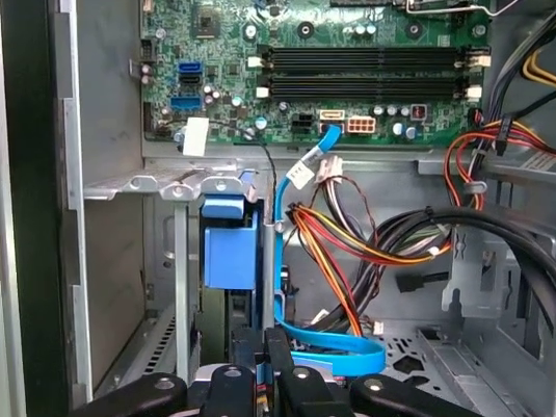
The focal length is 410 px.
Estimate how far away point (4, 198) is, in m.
0.351
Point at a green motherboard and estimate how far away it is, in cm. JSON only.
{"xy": [278, 35], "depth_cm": 29.5}
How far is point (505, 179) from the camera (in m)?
0.258
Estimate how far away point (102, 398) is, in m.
0.099
